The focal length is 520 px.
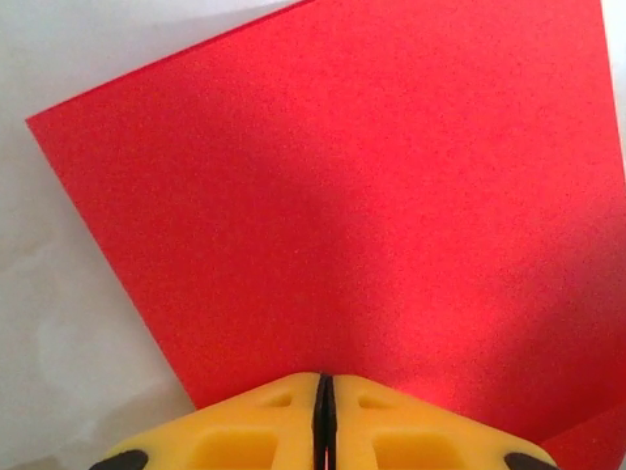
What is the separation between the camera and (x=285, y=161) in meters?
0.081

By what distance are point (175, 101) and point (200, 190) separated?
0.013 meters

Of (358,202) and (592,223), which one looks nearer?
(358,202)

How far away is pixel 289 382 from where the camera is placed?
0.086 metres

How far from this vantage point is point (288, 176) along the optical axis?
8.2 cm

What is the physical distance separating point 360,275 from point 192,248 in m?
0.030

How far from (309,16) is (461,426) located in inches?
2.48

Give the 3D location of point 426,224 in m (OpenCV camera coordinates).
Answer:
(0.021, -0.002, 0.094)

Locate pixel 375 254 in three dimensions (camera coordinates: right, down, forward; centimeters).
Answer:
(1.1, 0.3, 9.2)

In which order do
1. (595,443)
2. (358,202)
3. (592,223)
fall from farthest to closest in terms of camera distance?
(595,443), (592,223), (358,202)

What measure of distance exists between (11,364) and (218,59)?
2.07 inches

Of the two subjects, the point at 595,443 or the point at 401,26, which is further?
the point at 595,443

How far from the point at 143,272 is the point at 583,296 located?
0.310 ft

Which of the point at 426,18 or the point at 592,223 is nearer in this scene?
the point at 426,18

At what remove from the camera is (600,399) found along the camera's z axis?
0.416 ft

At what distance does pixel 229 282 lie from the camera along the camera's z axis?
0.083m

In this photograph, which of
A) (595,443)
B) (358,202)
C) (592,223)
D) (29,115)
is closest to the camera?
(29,115)

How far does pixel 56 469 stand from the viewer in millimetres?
81

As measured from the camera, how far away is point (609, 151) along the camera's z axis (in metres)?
0.106

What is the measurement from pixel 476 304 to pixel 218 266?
0.175ft

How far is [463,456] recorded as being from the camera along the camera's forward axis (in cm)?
6.5

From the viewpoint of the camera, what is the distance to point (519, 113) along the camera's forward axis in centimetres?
9.5

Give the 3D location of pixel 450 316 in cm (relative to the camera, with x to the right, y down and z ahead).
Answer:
(2.7, 1.6, 10.2)
